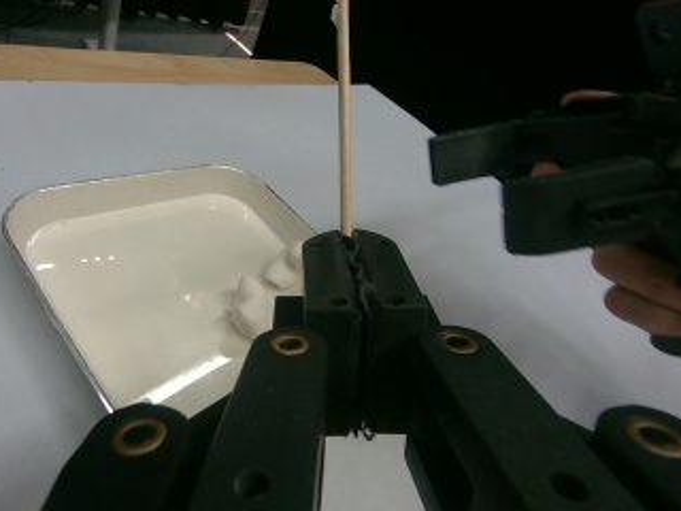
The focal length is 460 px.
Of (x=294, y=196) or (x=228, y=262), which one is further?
(x=294, y=196)

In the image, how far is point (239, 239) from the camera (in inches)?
10.66

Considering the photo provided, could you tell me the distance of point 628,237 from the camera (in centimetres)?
14.3

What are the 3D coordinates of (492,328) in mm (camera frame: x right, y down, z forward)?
(100, 49, 315)

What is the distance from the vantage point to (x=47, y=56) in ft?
1.213

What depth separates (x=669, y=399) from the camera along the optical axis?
34.4 cm

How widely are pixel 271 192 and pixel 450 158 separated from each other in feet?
0.369

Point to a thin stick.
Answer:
(341, 118)

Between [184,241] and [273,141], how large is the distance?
6.31 inches

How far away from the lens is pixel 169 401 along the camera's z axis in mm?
181

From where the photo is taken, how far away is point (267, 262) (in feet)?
0.863

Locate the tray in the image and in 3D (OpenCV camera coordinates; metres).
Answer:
(52, 201), at (-0.141, -0.027, 0.214)

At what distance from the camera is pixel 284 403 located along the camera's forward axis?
0.060 meters

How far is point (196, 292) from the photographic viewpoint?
22.7 centimetres

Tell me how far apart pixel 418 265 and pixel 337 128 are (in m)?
0.185

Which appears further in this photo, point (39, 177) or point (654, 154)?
point (39, 177)

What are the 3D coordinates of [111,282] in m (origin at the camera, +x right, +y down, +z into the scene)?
(-0.108, 0.013, 0.210)

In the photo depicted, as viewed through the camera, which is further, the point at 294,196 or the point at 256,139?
the point at 256,139

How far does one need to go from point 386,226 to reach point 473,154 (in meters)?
0.131
